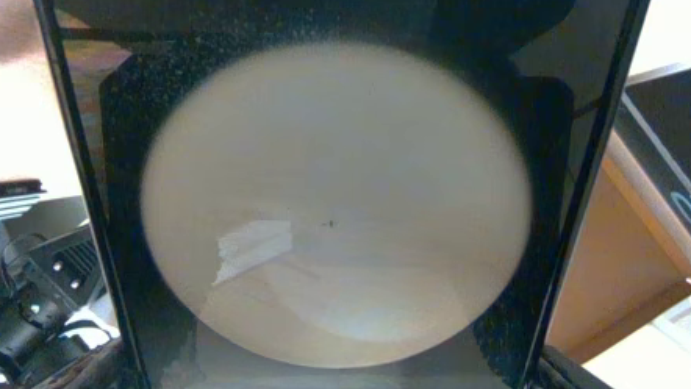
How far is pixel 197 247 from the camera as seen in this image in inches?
3.14

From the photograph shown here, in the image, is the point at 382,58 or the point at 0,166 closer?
the point at 382,58

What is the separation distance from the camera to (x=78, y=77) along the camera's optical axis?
0.218 ft

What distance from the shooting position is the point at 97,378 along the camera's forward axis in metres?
0.077

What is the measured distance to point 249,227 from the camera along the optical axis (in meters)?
0.079

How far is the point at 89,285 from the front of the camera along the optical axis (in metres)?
0.436

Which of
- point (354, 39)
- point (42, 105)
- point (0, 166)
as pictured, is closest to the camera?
point (354, 39)

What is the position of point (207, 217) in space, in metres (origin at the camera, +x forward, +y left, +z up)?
(0.078, 0.021, -0.004)

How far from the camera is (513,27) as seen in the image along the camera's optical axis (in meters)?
0.065

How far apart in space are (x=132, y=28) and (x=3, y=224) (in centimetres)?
73.9

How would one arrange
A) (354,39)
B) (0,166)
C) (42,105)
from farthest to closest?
1. (0,166)
2. (42,105)
3. (354,39)

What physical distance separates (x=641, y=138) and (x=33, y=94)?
830 mm

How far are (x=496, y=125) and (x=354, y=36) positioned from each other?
0.023 meters

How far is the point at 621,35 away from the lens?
64mm

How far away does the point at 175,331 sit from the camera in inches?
3.45

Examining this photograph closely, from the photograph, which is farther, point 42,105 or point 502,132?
point 42,105

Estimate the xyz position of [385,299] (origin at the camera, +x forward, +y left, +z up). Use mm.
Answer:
(85, -7, -18)

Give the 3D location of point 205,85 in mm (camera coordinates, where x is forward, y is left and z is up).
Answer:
(68, 19, 15)

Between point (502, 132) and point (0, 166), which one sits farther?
point (0, 166)

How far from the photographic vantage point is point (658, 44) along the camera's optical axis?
591 mm

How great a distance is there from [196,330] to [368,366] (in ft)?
0.102
